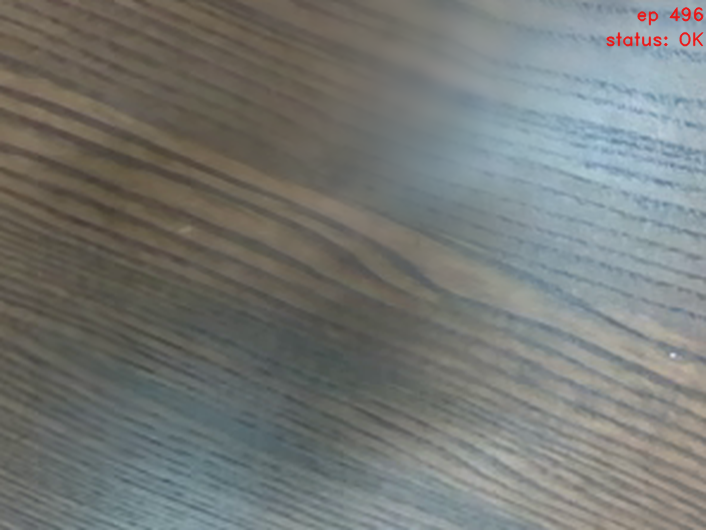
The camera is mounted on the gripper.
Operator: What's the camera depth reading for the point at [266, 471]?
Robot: 23.7 cm
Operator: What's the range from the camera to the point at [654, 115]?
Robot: 21.4 cm
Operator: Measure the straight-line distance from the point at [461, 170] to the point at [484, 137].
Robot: 1.1 cm
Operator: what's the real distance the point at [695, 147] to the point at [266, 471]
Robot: 15.7 cm
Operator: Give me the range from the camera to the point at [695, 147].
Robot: 21.5 cm
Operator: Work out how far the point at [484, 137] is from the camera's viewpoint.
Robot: 21.7 cm
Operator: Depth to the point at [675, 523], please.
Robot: 23.5 cm
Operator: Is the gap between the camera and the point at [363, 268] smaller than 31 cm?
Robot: Yep
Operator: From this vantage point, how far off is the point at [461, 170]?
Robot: 21.9 cm
